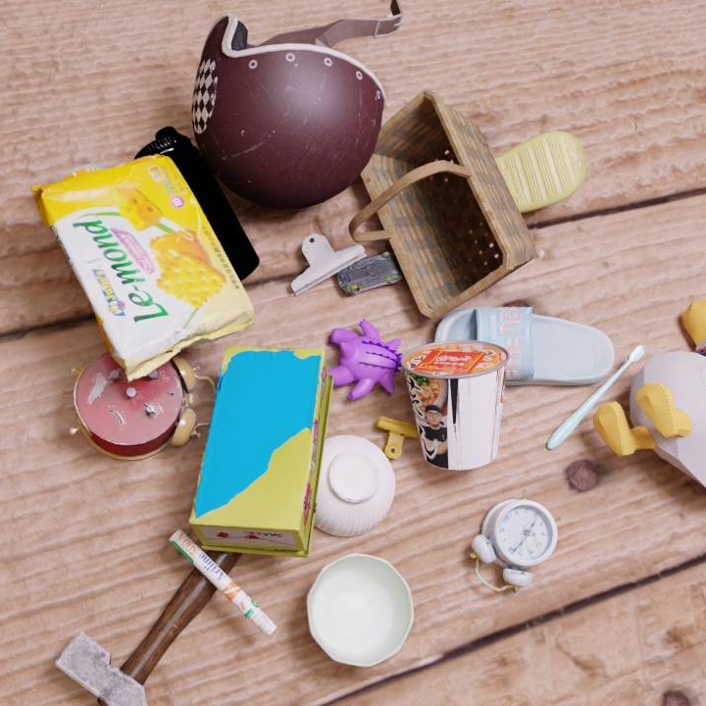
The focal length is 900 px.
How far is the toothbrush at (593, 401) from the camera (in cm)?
113.6
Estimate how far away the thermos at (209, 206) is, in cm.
108.0
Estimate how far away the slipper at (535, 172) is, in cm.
120.0
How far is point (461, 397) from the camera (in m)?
0.980
